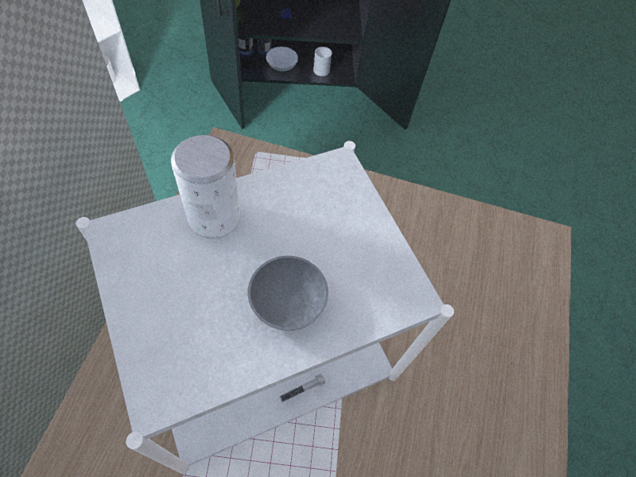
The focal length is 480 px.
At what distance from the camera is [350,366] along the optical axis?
83.1 centimetres

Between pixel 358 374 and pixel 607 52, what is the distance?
2.405 metres

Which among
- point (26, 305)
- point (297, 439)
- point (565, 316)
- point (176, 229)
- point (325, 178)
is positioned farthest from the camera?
point (26, 305)

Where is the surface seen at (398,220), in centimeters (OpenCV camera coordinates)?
(16.9, -3.8, 101.3)

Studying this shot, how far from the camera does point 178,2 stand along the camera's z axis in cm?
234.0

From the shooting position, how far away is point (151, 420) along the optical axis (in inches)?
19.39

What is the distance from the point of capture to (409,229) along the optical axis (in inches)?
39.52

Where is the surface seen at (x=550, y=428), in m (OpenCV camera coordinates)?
(0.397, 0.325, 0.823)

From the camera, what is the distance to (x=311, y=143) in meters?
1.960

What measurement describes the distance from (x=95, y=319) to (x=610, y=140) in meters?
2.141

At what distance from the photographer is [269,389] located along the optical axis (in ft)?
2.629

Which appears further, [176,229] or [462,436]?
[462,436]

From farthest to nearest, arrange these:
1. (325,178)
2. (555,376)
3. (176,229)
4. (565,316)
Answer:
(565,316)
(555,376)
(325,178)
(176,229)

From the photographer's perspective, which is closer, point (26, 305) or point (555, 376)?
point (555, 376)

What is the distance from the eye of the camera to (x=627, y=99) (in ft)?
7.370

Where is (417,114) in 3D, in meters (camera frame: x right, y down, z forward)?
(0.432, -0.535, 2.089)

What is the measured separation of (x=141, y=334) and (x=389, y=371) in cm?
45.2

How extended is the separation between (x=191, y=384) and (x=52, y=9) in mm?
732

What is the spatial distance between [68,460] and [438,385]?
609mm

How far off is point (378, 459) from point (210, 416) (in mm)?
279

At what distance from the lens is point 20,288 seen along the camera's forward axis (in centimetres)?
97.9

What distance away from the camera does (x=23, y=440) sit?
3.773 ft

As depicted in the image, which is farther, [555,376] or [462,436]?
[555,376]
